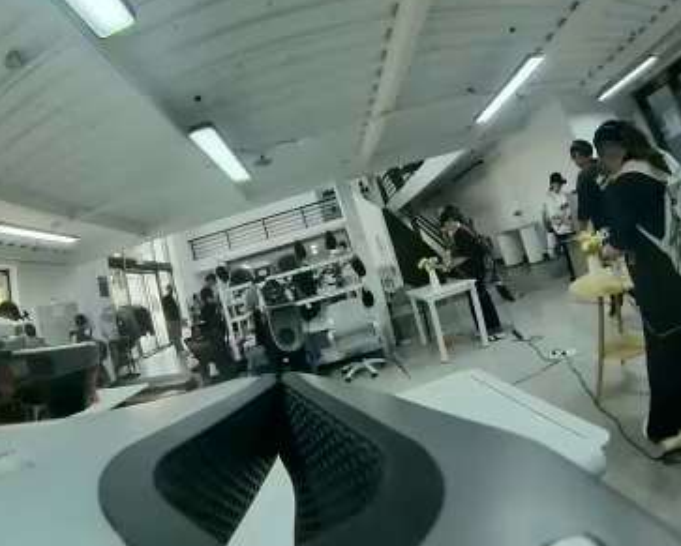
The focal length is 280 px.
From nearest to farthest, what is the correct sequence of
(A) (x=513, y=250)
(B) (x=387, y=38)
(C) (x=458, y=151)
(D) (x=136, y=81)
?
(D) (x=136, y=81)
(B) (x=387, y=38)
(C) (x=458, y=151)
(A) (x=513, y=250)

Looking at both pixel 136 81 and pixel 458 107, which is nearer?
pixel 136 81

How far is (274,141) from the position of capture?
9.558 feet

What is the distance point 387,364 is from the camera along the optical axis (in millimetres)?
3407

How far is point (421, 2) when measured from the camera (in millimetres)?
1348

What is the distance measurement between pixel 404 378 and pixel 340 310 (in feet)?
3.586

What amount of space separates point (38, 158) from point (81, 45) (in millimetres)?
1319

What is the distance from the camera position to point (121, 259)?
13.219 feet

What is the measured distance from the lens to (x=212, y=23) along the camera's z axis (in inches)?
46.51

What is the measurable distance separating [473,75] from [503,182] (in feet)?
8.162

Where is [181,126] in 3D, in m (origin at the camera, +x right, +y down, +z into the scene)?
(-1.291, -1.207, 1.913)

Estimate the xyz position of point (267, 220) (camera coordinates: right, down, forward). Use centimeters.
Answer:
(-117.8, -85.0, 444.8)

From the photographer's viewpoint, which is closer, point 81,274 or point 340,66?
point 340,66

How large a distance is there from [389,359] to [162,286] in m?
3.969

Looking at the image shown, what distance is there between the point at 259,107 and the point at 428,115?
227.8cm

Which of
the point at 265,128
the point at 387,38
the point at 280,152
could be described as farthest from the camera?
the point at 280,152

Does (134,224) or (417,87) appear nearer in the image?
(417,87)

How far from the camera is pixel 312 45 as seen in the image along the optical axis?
1684 mm

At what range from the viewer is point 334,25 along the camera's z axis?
155.1 cm

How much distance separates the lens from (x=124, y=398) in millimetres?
1676

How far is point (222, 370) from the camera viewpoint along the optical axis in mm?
3071

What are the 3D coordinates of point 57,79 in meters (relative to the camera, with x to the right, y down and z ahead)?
(-1.685, -1.158, 0.949)

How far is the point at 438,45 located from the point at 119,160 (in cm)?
315.5
